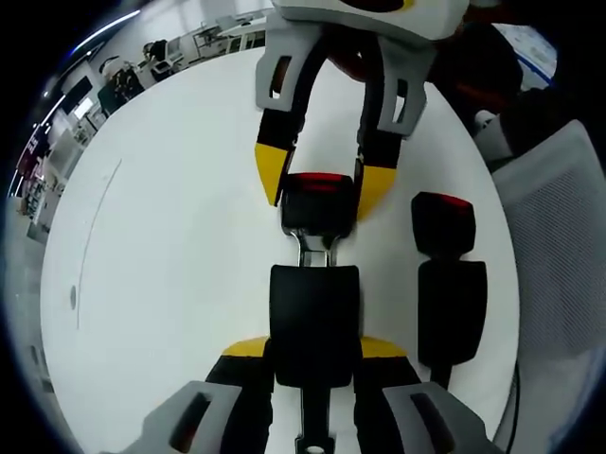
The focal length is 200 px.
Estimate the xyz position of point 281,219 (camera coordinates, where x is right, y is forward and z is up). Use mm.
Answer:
(-20, 134, 13)

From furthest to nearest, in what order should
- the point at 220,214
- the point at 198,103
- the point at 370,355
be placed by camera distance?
the point at 198,103 → the point at 220,214 → the point at 370,355

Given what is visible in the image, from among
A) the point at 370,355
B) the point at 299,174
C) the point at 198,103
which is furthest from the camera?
the point at 198,103

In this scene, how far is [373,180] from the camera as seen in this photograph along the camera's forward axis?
0.119 m

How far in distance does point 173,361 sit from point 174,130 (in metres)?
0.286

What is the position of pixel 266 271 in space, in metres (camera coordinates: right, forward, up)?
(-0.033, 0.140, -0.024)

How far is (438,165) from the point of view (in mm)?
172

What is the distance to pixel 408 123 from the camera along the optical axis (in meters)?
0.095

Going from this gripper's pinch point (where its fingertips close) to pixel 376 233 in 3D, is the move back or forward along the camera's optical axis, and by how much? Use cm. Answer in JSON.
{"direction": "forward", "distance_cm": 3.3}

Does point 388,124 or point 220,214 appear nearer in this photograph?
point 388,124

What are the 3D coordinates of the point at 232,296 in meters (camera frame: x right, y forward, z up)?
(-0.058, 0.134, -0.042)

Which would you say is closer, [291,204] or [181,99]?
[291,204]

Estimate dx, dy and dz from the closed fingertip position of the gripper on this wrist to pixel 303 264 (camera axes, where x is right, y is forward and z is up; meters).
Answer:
(-0.009, 0.025, 0.041)

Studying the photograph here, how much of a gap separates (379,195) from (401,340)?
105 millimetres

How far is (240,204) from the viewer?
0.520ft

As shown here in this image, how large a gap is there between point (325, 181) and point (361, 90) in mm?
199

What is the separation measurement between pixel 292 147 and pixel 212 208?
93mm

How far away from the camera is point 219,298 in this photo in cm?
13.4

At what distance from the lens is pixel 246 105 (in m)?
0.209

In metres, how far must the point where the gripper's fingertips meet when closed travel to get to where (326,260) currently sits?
0.050

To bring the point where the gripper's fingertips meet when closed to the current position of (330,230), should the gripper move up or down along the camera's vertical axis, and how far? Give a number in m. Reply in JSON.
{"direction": "up", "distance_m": 0.064}

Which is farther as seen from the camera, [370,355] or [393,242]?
[393,242]

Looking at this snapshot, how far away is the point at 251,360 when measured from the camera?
74mm

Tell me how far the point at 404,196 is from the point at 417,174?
3.3 cm

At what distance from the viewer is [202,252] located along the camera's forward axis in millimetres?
146

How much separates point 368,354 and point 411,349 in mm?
68

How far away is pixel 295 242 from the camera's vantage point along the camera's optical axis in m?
0.147
